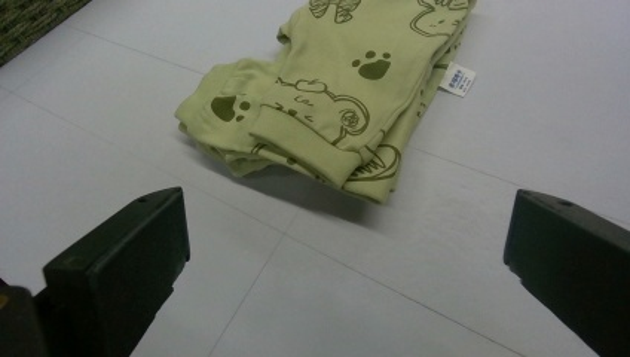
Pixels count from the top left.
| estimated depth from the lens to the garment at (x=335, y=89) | 8.5 inches |
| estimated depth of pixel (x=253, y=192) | 8.5 inches |
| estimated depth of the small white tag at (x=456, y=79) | 9.5 inches |
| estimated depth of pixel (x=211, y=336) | 6.8 inches |
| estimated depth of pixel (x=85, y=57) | 12.3 inches |
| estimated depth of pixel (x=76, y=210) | 8.8 inches |
